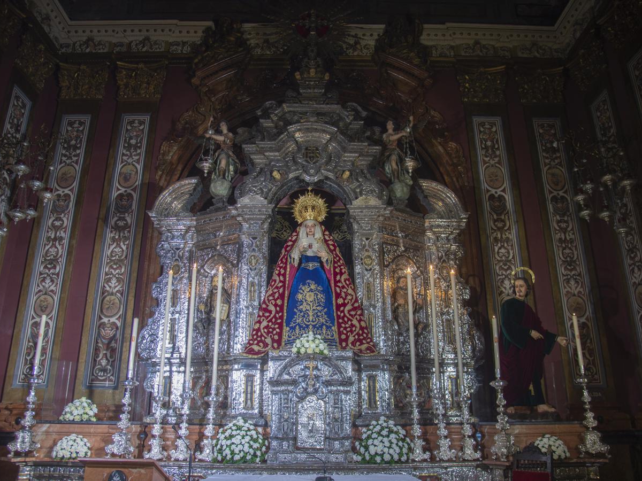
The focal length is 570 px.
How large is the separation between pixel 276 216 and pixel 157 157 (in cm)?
271

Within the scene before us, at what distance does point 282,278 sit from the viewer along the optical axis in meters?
9.23

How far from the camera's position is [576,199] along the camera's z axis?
9656 mm

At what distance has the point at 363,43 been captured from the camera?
40.0 ft

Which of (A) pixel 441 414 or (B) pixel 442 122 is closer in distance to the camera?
(A) pixel 441 414

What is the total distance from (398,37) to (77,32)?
6.59m

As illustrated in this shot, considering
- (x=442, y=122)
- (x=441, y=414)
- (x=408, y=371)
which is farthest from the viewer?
(x=442, y=122)

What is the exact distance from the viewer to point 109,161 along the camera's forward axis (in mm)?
11054

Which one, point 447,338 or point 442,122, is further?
point 442,122

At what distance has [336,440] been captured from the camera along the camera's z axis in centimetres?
753

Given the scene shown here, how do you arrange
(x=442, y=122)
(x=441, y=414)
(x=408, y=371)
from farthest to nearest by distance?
(x=442, y=122)
(x=408, y=371)
(x=441, y=414)

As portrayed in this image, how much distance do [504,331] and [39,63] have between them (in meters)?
9.82

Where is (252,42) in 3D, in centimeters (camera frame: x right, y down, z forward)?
(-144, -420, 1215)

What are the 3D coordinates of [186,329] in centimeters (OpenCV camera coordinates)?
(-221, 146, 942)

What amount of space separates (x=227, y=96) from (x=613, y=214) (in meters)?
7.66

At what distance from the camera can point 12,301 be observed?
9827 mm

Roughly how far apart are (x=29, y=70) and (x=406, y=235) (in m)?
7.61

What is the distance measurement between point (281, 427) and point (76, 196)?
5995 mm

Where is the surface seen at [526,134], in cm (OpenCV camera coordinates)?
(410, -211, 1142)

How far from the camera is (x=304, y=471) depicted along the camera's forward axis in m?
7.10

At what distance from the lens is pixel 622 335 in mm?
9620

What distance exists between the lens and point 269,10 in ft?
39.5

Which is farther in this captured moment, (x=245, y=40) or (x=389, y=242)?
(x=245, y=40)
